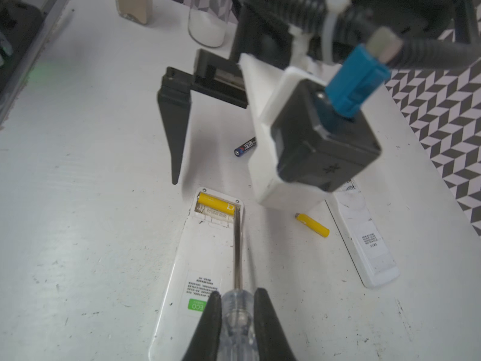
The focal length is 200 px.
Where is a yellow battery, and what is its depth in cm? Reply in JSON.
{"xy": [206, 200], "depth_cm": 19.7}
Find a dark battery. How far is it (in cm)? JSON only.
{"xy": [240, 148], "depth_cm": 25.8}
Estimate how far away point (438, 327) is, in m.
0.24
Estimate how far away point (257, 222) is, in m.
0.22
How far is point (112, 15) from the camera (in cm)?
31.2
